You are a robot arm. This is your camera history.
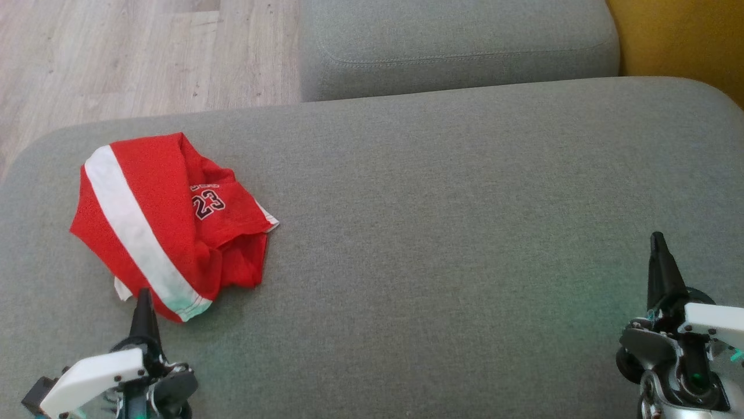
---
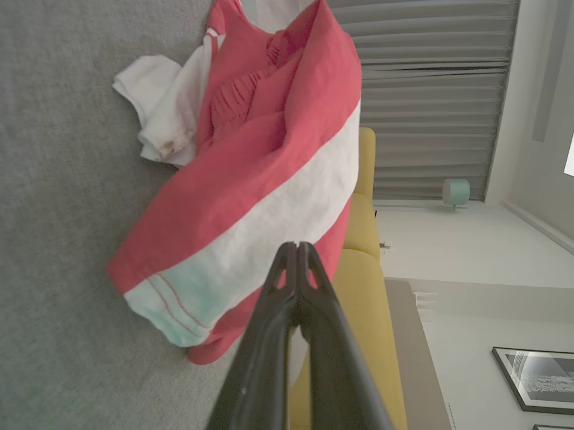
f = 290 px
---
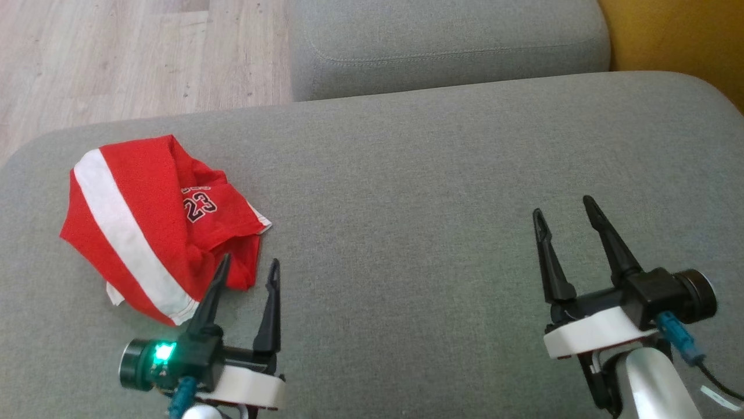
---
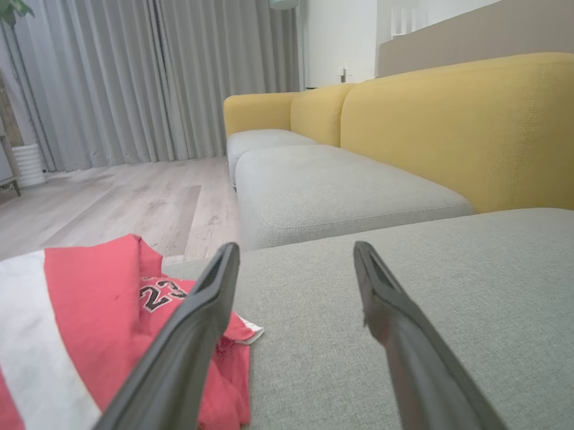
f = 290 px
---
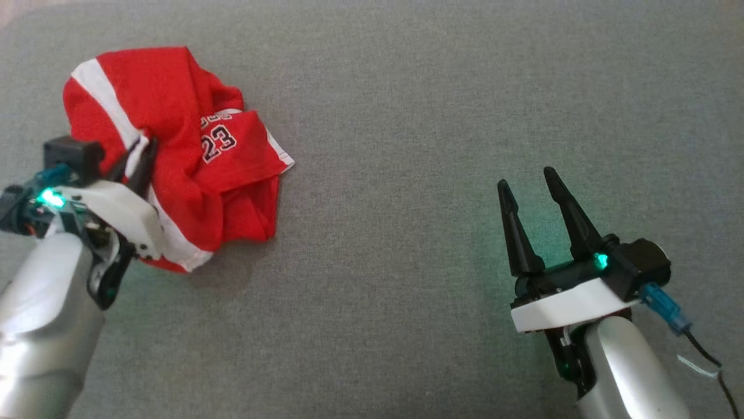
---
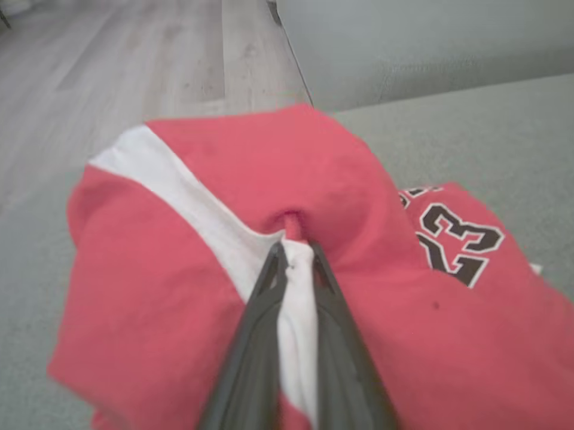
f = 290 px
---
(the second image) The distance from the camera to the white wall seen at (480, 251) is 2.08 meters.
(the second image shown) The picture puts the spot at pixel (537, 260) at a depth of 1.96 meters.
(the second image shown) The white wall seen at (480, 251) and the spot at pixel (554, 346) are 0.73 meters apart.
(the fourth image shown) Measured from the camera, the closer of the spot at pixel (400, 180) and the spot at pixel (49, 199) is the spot at pixel (400, 180).
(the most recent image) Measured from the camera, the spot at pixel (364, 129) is 0.26 meters away.
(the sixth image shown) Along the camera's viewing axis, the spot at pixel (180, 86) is 1.12 meters out.
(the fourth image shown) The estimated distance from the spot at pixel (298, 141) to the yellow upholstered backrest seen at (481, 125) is 1.17 meters.
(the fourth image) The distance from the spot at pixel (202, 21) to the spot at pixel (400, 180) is 3.22 meters.
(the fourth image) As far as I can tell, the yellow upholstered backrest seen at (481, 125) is 0.74 meters from the camera.
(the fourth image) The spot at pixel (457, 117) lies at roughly 0.82 meters from the camera.
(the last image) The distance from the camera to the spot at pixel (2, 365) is 0.16 meters.
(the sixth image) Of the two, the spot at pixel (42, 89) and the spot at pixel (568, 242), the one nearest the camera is the spot at pixel (568, 242).
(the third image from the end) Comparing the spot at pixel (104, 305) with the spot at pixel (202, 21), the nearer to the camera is the spot at pixel (104, 305).
